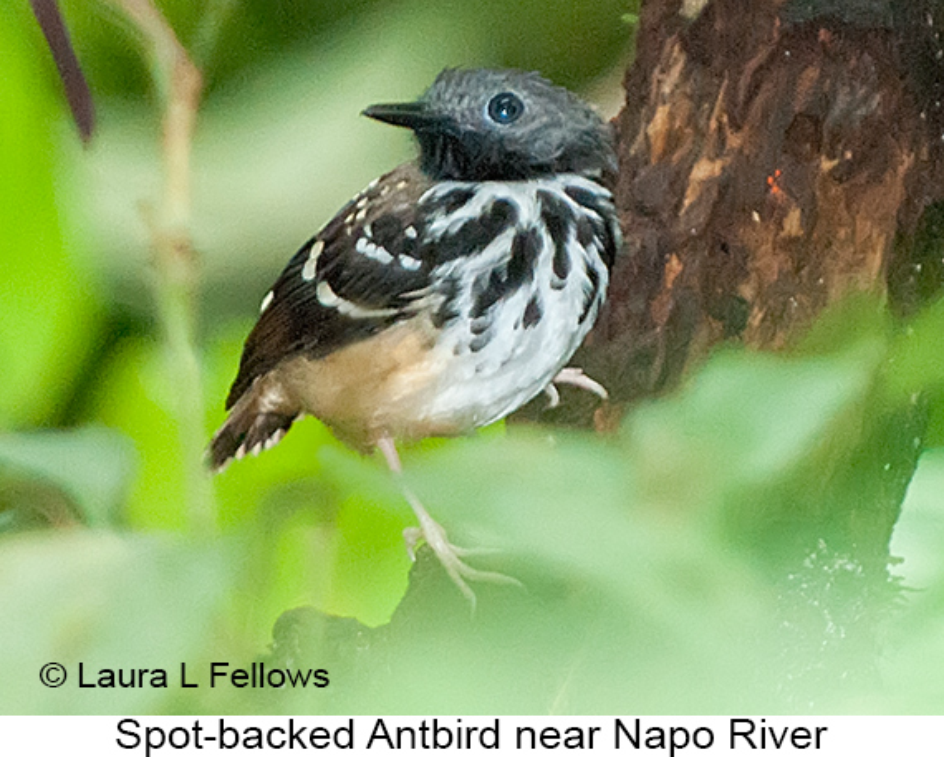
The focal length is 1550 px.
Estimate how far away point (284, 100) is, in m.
0.267
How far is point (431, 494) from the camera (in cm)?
26.7
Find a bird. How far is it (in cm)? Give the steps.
Pixel: (441, 282)
Edge pixels: (217, 471), (580, 103)
Span in pixels = √((580 - 217)² + (471 - 103)²) = 517 px
Real span ≈ 8.7 cm
Distance from the camera = focal length × real span / span in pixels = 1550 × 8.7 / 517 = 26.1 cm
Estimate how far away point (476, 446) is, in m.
0.268
